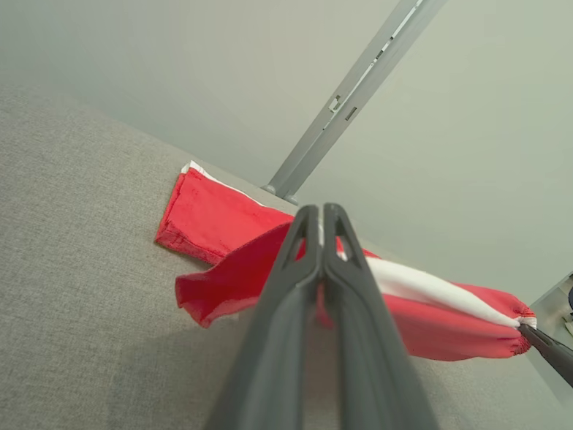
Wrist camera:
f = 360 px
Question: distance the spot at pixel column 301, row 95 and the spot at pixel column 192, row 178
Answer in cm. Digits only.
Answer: 41.3

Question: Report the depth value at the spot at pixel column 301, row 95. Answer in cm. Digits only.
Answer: 72.8

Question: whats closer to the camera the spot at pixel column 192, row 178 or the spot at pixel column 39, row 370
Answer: spot at pixel column 39, row 370

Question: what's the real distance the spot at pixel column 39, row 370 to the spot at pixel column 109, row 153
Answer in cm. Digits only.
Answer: 22.4

